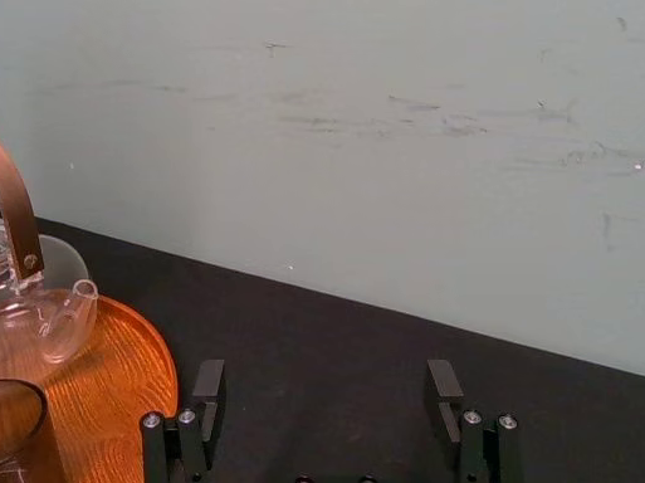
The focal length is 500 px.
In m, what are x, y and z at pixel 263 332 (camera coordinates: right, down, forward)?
(-0.050, 0.076, 0.416)

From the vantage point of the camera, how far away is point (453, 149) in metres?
0.384

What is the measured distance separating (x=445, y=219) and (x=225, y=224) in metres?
0.222

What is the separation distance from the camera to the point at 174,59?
0.459 m

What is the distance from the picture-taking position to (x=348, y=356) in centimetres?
39.2

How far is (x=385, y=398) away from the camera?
351 mm

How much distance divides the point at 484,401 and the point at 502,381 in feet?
0.095

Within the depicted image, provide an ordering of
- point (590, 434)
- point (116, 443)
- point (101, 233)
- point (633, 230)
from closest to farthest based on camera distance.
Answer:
1. point (116, 443)
2. point (590, 434)
3. point (633, 230)
4. point (101, 233)

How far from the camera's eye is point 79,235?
584 millimetres

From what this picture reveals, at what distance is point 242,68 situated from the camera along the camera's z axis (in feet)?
1.420

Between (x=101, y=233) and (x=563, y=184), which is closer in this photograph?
(x=563, y=184)

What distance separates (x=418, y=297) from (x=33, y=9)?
1.634 feet

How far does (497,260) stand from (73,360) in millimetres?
328

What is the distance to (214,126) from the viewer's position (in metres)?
0.467

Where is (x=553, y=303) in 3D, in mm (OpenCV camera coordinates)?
(182, 49, 396)

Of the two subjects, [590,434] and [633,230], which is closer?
[590,434]

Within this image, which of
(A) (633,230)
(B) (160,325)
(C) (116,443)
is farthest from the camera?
(B) (160,325)

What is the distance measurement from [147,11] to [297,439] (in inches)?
15.58

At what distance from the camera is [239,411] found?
1.099 feet

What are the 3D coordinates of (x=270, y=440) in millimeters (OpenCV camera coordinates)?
(-33, 125, 314)

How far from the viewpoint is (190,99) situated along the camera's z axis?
467 mm

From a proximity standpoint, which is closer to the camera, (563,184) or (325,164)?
(563,184)

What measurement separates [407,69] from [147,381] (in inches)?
11.81
